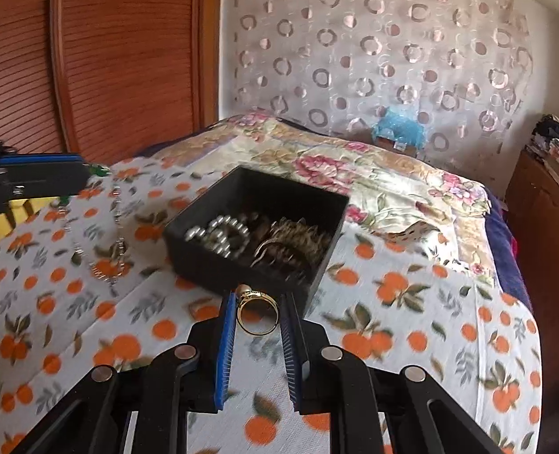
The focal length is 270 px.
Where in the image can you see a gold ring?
[257, 311]

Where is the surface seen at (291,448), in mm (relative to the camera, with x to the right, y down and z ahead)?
(11, 143, 134)

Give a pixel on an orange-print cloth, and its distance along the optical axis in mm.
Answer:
(393,333), 209 mm

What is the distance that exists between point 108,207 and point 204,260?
0.697 feet

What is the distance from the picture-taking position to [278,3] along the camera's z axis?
1.532 meters

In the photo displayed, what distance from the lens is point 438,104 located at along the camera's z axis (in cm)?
154.0

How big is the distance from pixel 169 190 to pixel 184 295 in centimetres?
18.3

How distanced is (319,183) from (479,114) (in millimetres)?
1452

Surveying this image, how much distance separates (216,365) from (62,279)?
25.1cm

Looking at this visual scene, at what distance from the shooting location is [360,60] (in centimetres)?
160.4

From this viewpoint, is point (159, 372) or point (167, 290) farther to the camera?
point (167, 290)

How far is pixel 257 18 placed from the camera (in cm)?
165.8

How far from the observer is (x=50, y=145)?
0.639 meters

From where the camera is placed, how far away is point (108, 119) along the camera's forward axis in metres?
0.813

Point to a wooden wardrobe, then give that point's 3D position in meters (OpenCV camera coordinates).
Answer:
[104, 45], at (-0.590, -0.644, 0.649)

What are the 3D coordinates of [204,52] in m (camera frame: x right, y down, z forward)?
(-0.353, -0.870, 1.122)

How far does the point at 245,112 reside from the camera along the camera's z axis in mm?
2176

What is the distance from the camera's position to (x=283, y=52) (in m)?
1.769

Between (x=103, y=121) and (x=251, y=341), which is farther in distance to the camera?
(x=103, y=121)

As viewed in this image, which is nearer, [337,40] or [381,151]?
[381,151]
